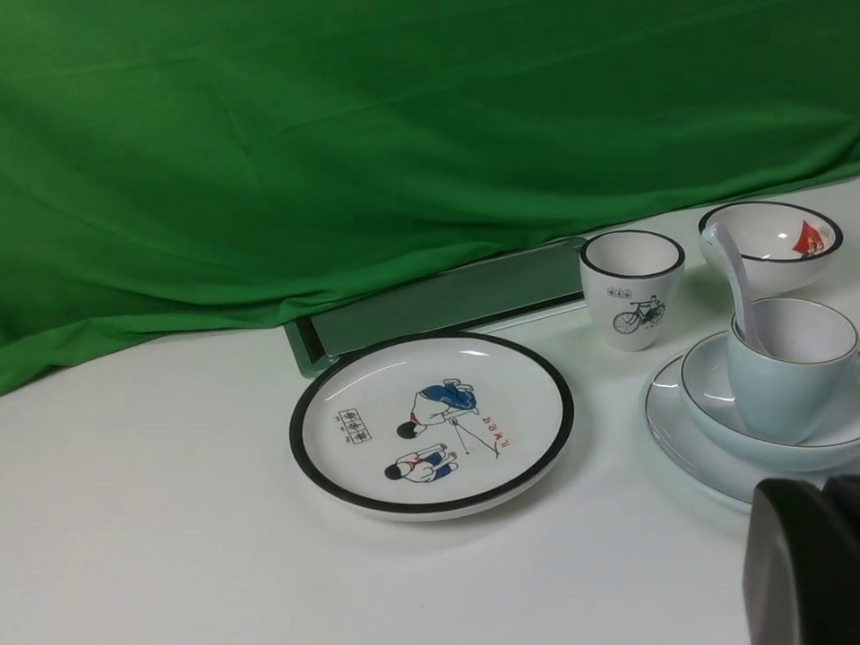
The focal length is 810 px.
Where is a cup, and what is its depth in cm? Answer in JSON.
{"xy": [630, 258], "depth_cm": 62.3}
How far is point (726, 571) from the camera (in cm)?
44.8
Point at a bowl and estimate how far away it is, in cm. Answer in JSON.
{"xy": [789, 238], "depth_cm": 69.7}
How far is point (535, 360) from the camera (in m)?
0.58
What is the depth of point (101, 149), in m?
0.60
